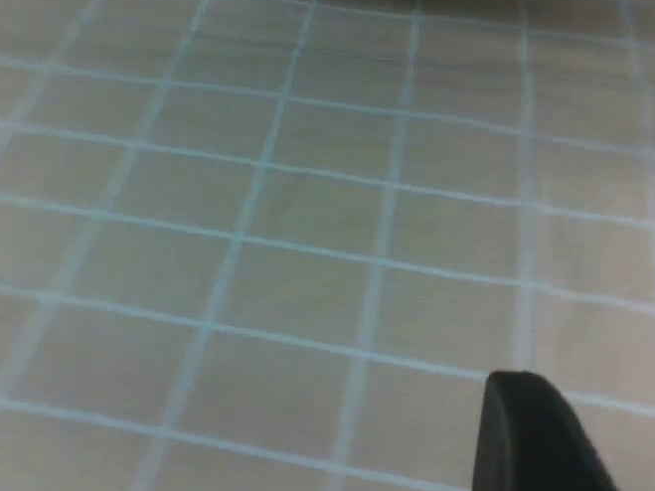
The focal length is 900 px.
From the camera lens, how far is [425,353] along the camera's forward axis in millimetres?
273

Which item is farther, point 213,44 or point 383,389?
point 213,44

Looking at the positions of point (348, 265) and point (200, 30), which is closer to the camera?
point (348, 265)

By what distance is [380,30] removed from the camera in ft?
1.301

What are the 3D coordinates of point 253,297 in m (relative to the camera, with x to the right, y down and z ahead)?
(-0.023, 0.016, 0.280)

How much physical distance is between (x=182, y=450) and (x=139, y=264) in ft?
0.229

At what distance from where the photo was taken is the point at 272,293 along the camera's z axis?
0.283m

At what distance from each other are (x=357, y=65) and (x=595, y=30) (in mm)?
114

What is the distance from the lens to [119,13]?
39.1cm

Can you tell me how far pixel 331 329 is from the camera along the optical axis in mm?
275

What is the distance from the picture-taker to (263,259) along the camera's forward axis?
29.2 centimetres

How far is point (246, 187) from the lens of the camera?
316 millimetres

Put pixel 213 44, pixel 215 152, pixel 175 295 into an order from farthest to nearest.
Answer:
pixel 213 44
pixel 215 152
pixel 175 295

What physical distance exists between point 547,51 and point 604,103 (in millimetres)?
40

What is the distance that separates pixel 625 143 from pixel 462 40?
8.6 centimetres

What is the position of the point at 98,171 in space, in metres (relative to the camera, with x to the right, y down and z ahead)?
(-0.081, -0.026, 0.314)

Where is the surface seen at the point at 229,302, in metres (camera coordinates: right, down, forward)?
(-0.031, 0.018, 0.278)

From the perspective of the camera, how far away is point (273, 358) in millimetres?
264

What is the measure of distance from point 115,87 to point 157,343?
0.132 meters

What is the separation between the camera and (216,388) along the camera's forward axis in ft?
0.834

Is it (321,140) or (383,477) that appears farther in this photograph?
(321,140)

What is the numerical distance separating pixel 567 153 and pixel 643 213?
37mm

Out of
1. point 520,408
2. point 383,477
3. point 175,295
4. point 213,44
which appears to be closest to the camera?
point 520,408
